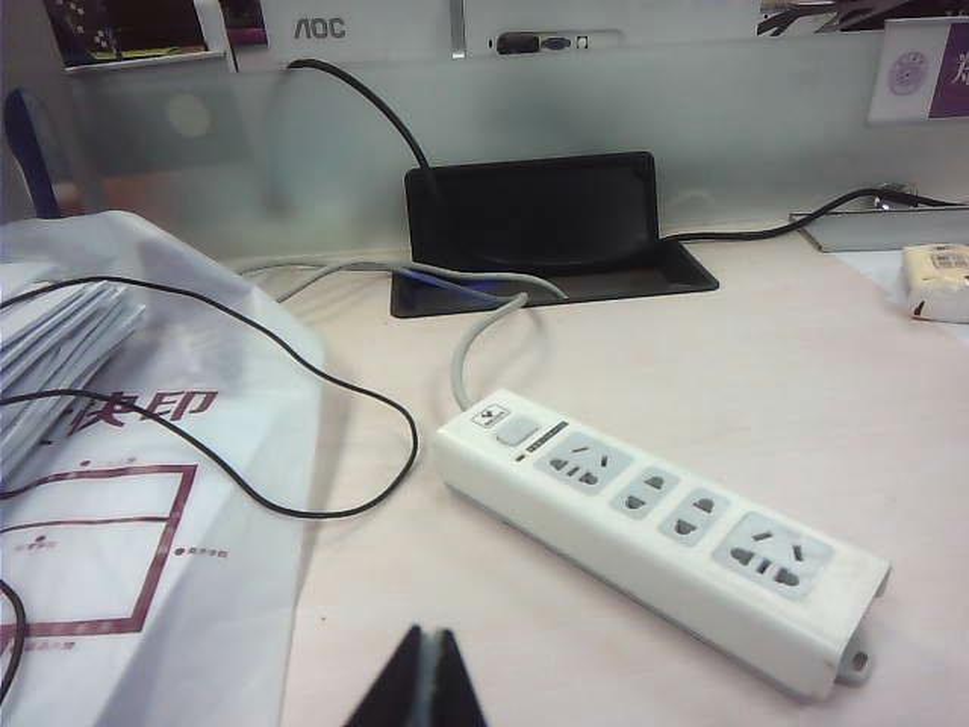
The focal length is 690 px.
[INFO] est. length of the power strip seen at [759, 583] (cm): 19
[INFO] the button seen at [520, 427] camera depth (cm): 34
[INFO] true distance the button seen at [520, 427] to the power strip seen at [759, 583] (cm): 13
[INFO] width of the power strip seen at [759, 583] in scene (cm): 6
